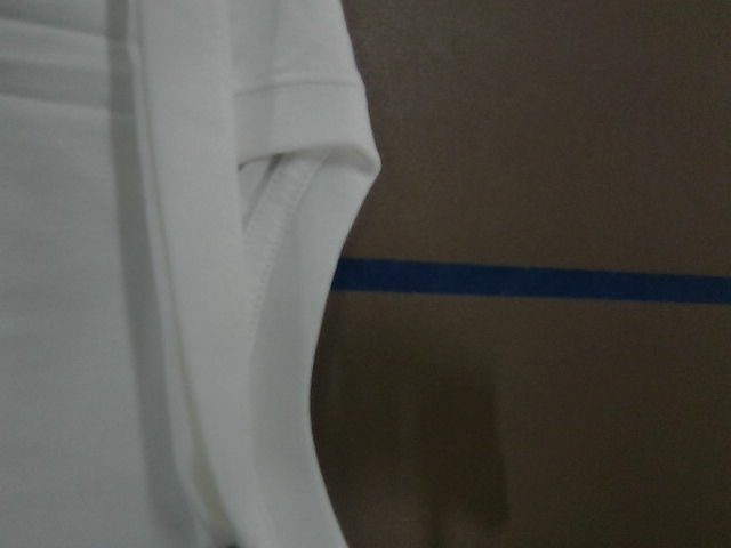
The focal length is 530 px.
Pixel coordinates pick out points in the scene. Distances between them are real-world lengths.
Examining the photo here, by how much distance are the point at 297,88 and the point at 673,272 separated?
14.4 cm

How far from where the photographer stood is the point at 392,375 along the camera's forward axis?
0.513ft

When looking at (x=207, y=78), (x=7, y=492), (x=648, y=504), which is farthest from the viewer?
(x=648, y=504)

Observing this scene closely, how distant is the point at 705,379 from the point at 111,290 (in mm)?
196

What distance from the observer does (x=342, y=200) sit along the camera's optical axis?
0.155 m

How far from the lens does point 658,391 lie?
18.1 cm

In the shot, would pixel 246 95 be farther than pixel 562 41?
No

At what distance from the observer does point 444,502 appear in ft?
0.517

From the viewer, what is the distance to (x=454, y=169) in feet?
0.548

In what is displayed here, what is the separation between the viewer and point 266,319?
14.6 cm

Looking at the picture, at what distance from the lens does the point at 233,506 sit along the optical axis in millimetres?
136

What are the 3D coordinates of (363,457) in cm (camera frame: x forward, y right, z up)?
(15.2, -0.1, -5.3)

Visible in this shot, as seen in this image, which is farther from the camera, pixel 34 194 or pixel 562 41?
pixel 562 41

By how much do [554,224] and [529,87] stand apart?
0.154 ft

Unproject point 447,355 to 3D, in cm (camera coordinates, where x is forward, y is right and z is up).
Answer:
(16.1, 2.5, -2.5)

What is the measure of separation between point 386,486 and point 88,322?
9.2 centimetres

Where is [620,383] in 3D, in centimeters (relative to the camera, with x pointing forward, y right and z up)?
(17.8, 8.5, -3.7)

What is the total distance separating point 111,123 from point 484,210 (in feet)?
0.363

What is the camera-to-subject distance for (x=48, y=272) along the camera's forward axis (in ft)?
0.427

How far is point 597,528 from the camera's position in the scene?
171 millimetres

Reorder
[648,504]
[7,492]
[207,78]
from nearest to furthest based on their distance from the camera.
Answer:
[7,492]
[207,78]
[648,504]

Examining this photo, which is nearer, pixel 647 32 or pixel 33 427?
pixel 33 427

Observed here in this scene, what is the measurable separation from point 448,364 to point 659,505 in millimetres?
91
